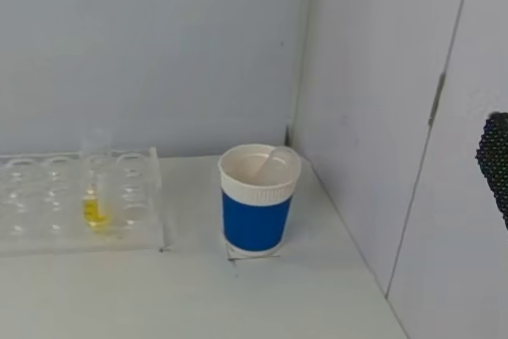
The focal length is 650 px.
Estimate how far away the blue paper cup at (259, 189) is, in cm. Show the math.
Real size ~ 11.0 cm
Endpoints: (259, 145), (259, 256)
Apparent size = 256 - 145 = 111 px
Distance = focal length * real size / apparent size = 650 * 11.0 / 111 = 64.4 cm
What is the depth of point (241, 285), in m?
0.61
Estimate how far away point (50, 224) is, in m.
0.65
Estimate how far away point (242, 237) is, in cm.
62.8
